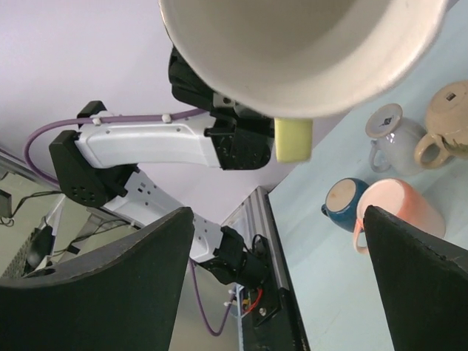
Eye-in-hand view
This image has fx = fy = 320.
Input: Would the blue mug seen at [338, 207] mostly fit inside a crop of the image's right half? Return JSON.
Output: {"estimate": "yes"}
Input: Dragging the blue mug seen at [338, 207] to the right in the image: away from the centre or toward the centre? Return JSON.
Output: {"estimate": "away from the centre"}
